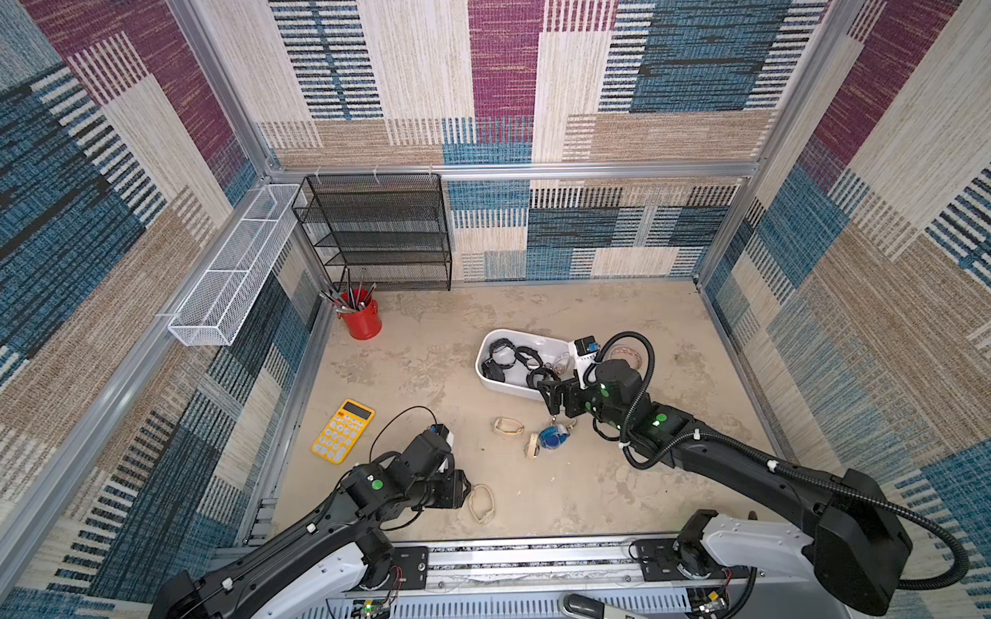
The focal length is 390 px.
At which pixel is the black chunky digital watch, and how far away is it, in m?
(491, 370), 0.962 m
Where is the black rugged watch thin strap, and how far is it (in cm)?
(502, 352), 106.8 cm
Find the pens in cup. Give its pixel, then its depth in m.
(348, 302), 1.067 m
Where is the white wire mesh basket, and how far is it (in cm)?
(272, 215), 91.6 cm
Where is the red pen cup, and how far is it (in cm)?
(365, 324), 110.3 cm
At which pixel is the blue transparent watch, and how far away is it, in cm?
(552, 437), 85.4 cm
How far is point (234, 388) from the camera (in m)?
0.84
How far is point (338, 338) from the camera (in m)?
1.11
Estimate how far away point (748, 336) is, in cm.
105.5
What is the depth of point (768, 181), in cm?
96.3
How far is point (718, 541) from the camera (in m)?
0.62
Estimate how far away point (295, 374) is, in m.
1.09
